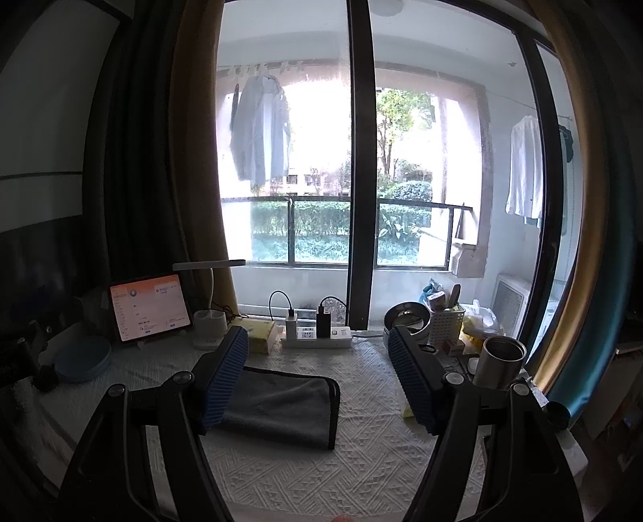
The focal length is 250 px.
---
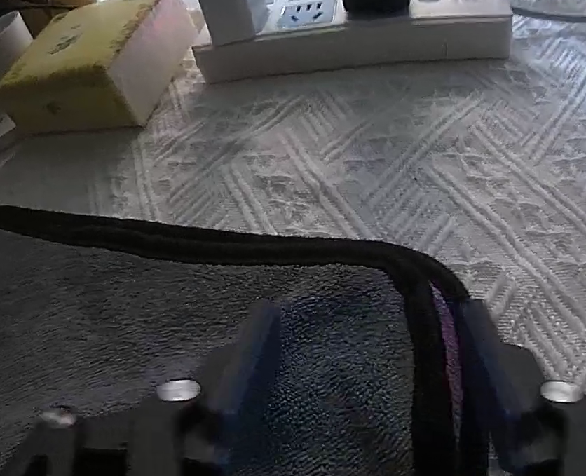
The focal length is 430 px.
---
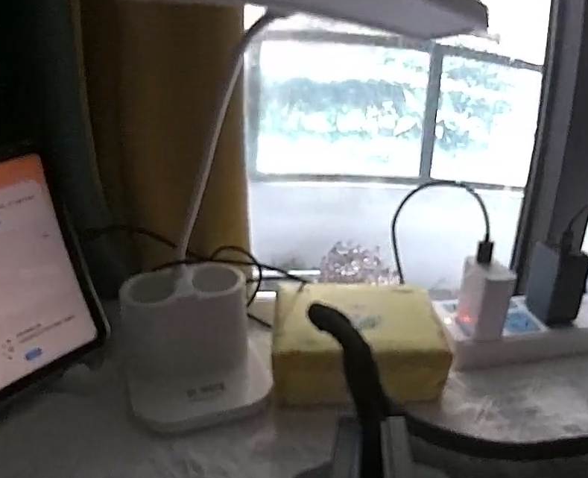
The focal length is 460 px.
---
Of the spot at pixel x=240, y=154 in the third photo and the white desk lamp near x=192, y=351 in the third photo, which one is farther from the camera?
My answer is the spot at pixel x=240, y=154 in the third photo.
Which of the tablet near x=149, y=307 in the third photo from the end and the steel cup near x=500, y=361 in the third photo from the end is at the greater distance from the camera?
The tablet, I'd say.
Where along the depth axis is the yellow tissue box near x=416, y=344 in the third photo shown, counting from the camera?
It's about 29 cm away.
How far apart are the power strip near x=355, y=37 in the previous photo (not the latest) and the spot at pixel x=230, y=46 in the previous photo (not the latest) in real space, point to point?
About 7 cm, straight-line.
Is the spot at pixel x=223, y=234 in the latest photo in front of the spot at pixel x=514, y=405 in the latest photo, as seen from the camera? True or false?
False.
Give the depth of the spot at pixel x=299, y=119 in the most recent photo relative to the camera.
Around 52 cm.
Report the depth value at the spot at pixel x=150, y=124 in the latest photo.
I'd say 35 cm.
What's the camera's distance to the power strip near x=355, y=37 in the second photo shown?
Looks like 21 cm.
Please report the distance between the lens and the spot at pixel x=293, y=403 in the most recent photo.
I'd say 29 cm.
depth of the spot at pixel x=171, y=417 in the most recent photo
Roughly 27 cm.
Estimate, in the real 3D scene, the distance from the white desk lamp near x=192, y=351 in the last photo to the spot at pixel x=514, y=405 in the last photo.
About 24 cm.
